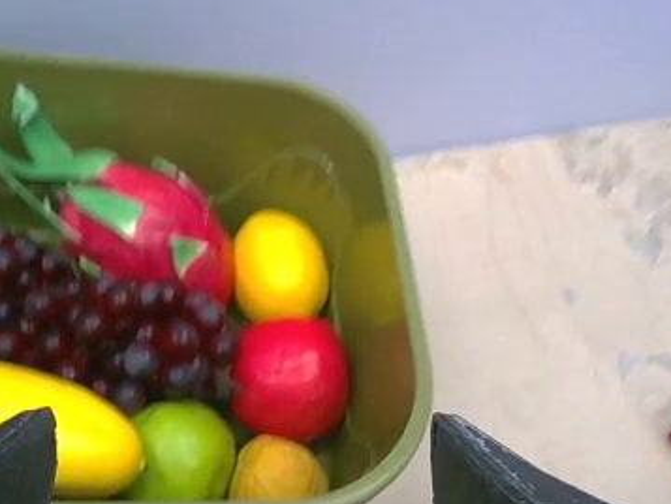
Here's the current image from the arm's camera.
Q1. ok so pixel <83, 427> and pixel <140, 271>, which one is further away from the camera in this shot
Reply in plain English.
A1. Pixel <140, 271>.

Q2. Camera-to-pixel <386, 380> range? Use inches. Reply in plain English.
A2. It's about 15.1 inches away.

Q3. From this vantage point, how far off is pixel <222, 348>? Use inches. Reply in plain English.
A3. I'd estimate 16.2 inches.

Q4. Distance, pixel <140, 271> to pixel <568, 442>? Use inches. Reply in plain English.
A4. Roughly 13.1 inches.

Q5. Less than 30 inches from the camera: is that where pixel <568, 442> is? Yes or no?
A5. yes

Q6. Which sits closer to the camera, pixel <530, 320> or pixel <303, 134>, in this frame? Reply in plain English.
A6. Pretty sure it's pixel <303, 134>.

